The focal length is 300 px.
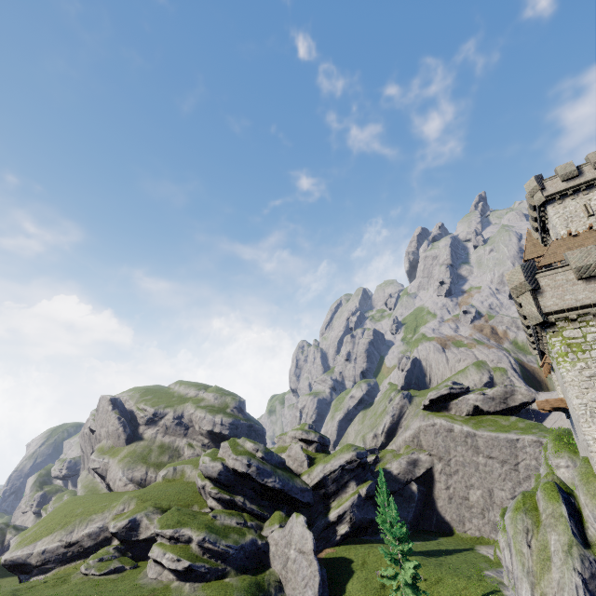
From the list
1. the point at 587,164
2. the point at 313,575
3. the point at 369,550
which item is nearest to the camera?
the point at 587,164

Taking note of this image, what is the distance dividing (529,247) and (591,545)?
3881 cm

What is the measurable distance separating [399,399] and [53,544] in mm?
68267

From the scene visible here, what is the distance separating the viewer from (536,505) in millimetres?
17969

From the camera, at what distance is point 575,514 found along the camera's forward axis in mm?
16734

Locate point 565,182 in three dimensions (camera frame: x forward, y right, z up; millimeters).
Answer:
(30781, 27655, 11976)

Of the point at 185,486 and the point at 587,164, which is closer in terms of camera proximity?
the point at 587,164

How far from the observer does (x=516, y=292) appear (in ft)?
65.9

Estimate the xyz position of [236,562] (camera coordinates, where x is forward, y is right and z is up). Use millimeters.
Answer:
(38125, -7923, -33776)

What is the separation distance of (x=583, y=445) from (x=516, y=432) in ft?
105

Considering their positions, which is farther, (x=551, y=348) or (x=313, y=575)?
(x=313, y=575)

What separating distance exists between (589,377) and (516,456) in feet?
122

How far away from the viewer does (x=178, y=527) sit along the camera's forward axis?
3925 cm

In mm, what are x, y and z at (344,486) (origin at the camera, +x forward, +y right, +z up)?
(49094, 7594, -31067)

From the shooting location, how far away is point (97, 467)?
215 feet

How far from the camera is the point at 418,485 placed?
53625mm

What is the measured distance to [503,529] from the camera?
27.9 metres

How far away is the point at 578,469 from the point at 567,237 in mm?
21662

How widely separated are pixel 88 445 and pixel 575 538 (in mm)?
95261

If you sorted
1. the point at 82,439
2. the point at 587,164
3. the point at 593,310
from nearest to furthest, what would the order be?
the point at 593,310 → the point at 587,164 → the point at 82,439

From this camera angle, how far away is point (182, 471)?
56.9 m

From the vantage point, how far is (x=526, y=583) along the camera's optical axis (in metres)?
14.4

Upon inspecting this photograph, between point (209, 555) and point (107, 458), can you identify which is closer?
point (209, 555)
